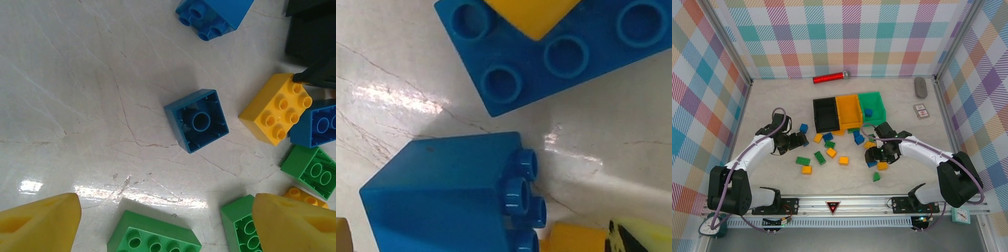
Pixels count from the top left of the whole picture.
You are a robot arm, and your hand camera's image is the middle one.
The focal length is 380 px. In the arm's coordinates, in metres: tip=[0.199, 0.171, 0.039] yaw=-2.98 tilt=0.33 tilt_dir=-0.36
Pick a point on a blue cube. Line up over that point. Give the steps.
Blue cube: pixel (447, 214)
Spot straight below the gripper: (480, 231)
Offset right in the picture ~ -0.009 m
Offset up in the picture ~ 0.003 m
Picture right, in the arm's axes = (cos(yaw), sin(yaw)) = (cos(-2.98), sin(-2.98)) = (-0.987, -0.161)
Picture up, in the arm's axes = (-sin(yaw), cos(yaw)) = (0.161, -0.987)
Move = offset right * picture right + offset up * picture up = -0.009 * (-0.987, -0.161) + 0.003 * (0.161, -0.987) = (0.009, -0.002) m
Goal = tip + move = (0.199, 0.171) + (0.009, -0.002) = (0.208, 0.169) m
Length of the move = sqrt(0.009**2 + (-0.002)**2) = 0.009 m
Lined up before moving (within 0.02 m)? 0.009 < 0.02, so yes
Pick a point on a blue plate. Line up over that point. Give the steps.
Blue plate: pixel (619, 9)
Spot straight below the gripper: (480, 231)
Offset right in the picture ~ 0.029 m
Offset up in the picture ~ 0.054 m
Picture right, in the arm's axes = (cos(yaw), sin(yaw)) = (cos(-2.98), sin(-2.98)) = (-0.987, -0.161)
Picture up, in the arm's axes = (-sin(yaw), cos(yaw)) = (0.161, -0.987)
Move = offset right * picture right + offset up * picture up = 0.029 * (-0.987, -0.161) + 0.054 * (0.161, -0.987) = (-0.020, -0.058) m
Goal = tip + move = (0.199, 0.171) + (-0.020, -0.058) = (0.179, 0.113) m
Length of the move = sqrt((-0.020)**2 + (-0.058)**2) = 0.061 m
Lined up before moving (within 0.02 m)? 0.061 >= 0.02, so no
